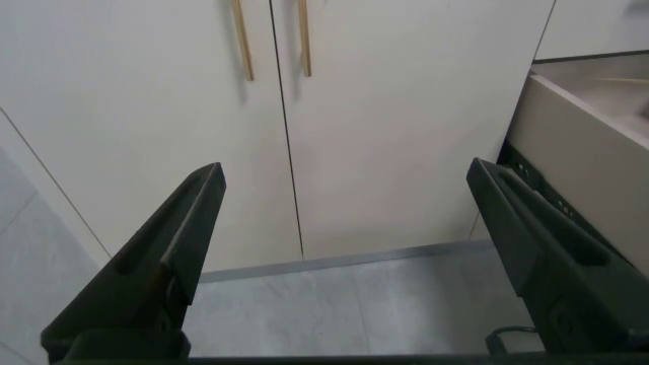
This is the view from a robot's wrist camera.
Along the viewing direction, how far away is the point at x=510, y=113, in millimeters? Return JSON.
Answer: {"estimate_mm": 584}
Along the viewing direction, how far away is the point at x=455, y=55, in millimeters? Return JSON.
Answer: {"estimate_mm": 501}
Along the viewing direction, how far away is the point at x=614, y=49, in millimeters? Return JSON.
Answer: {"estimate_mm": 536}
Along the viewing direction, how far away is the point at x=472, y=144, in millimeters? Return JSON.
Answer: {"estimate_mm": 618}
Along the viewing direction, how far away is the point at x=294, y=130, in millimeters? Return JSON.
Answer: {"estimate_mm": 543}
Along the viewing direction, how far away is the point at x=21, y=225, in millimeters? Return JSON.
Answer: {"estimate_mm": 522}
Depth of the point at x=224, y=338 from the viewer, in millimeters? Return JSON.
Answer: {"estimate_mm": 753}
